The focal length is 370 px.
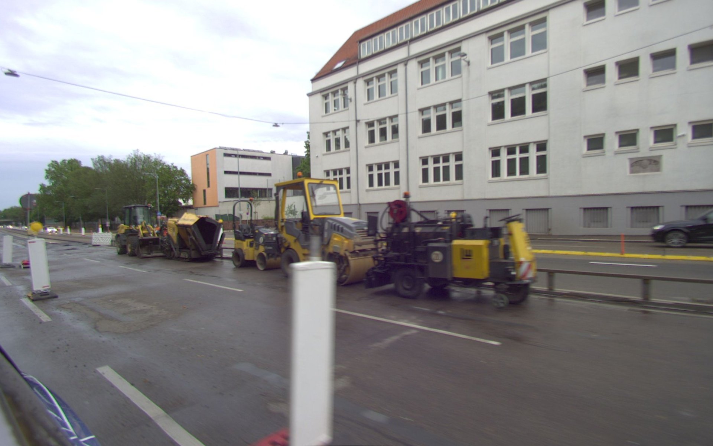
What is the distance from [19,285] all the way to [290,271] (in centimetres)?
709

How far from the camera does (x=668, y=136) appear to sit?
1960cm

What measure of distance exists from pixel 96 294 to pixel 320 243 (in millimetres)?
5180

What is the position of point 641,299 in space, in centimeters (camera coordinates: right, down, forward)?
(500, 130, 637)

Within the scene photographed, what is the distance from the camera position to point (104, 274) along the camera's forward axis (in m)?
11.8

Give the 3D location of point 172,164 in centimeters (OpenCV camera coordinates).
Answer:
(-3459, -1072, 7178)

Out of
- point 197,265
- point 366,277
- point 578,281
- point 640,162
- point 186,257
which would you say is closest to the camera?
point 366,277

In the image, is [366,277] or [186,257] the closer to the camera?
[366,277]

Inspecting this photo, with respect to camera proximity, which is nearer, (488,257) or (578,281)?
(488,257)

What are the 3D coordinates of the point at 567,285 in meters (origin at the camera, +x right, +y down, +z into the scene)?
(4.74, 1.34, 8.09)

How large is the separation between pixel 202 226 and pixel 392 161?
1877cm

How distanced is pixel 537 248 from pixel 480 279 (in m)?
1.07

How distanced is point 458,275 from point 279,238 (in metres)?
5.49

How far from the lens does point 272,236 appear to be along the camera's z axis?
10845mm

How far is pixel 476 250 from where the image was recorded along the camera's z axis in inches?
256

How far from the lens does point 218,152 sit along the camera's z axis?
66.4 metres

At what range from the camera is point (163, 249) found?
1722 centimetres

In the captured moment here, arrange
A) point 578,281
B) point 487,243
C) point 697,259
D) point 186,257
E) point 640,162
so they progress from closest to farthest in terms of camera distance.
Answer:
point 487,243 → point 578,281 → point 697,259 → point 186,257 → point 640,162

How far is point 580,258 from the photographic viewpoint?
11277 millimetres

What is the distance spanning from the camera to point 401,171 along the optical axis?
3068 centimetres

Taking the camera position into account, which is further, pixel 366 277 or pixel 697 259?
pixel 697 259

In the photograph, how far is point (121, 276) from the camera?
11326mm

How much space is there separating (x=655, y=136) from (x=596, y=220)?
509cm
